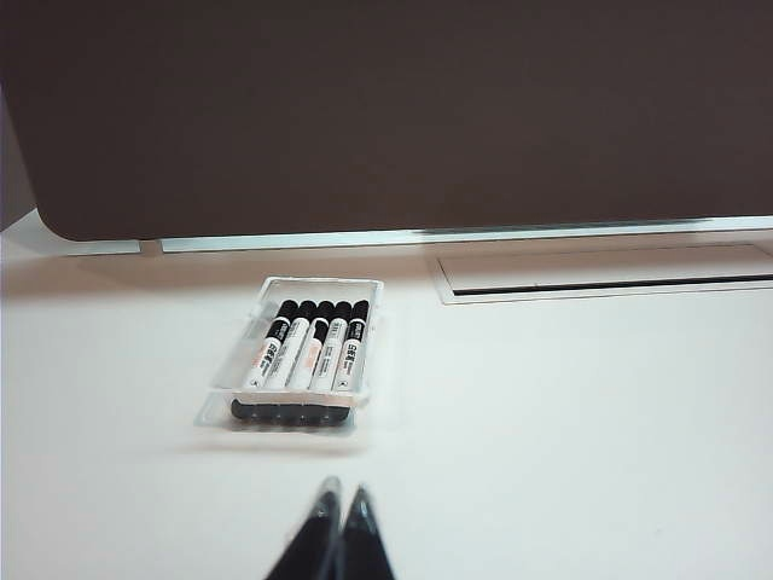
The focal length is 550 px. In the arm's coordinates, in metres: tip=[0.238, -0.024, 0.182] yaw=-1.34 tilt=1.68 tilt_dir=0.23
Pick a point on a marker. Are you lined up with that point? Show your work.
Marker: at (274, 337)
Where the gripper would land if it went straight down: below the picture
Gap right in the picture ≈ -0.091 m
Gap up in the picture ≈ 0.305 m
Picture right, in the arm's axes = (cos(yaw), sin(yaw)) = (cos(-1.34), sin(-1.34)) = (0.229, -0.973)
Picture up, in the arm's axes = (-sin(yaw), cos(yaw)) = (0.973, 0.229)
Move = gap right × picture right + gap up × picture up = -0.091 × (0.229, -0.973) + 0.305 × (0.973, 0.229) = (0.276, 0.158) m
Goal = tip + move = (0.238, -0.024) + (0.276, 0.158) = (0.514, 0.134) m
Length of the move = √(0.276² + 0.158²) = 0.318 m
Lined up (within 0.02 m)? 0.318 ≥ 0.02, so no
